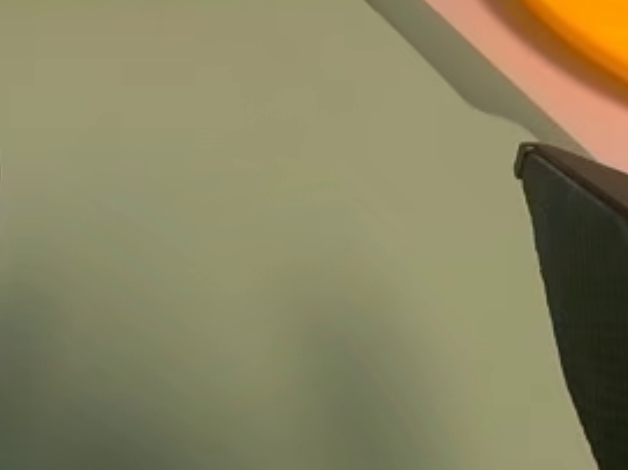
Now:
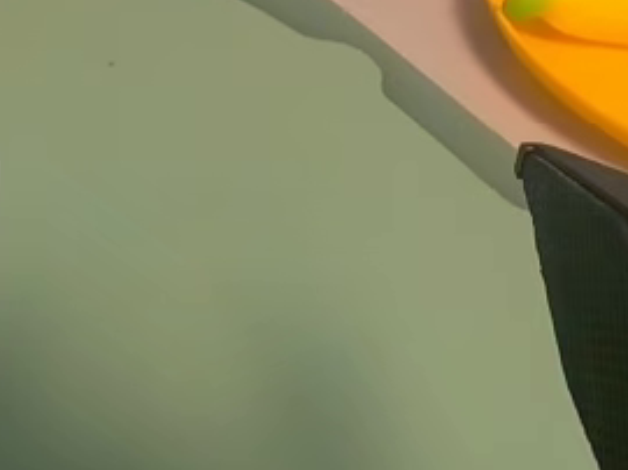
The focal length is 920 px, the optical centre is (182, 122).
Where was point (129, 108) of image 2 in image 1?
out of view
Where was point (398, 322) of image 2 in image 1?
[342, 208]
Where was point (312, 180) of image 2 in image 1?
[279, 76]
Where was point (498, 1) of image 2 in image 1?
out of view
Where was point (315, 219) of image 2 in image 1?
[275, 111]
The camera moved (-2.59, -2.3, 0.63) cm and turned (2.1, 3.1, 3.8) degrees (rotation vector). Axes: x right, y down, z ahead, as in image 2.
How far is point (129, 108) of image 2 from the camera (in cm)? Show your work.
In image 1: out of view, so can't triangulate
Estimated depth ≈ 30.0 cm
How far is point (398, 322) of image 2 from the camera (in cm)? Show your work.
In image 1: (342, 208)
Lens distortion: small
With the camera's turn undone = (342, 208) rotated by (-2.1, -3.1, -3.8) degrees = (298, 232)
Parallax in x = 298 − 398 = -100 px
Pixels from centre = 298 − 182 = 116 px
Depth = (focal length × move right − pixels from centre × move ahead) / parallax = (920 × (-2.59) − 116 × 0.63) / (-100) = (-2382.8 − 73.08) / (-100) = -2455.88 / (-100) = 24.6 cm
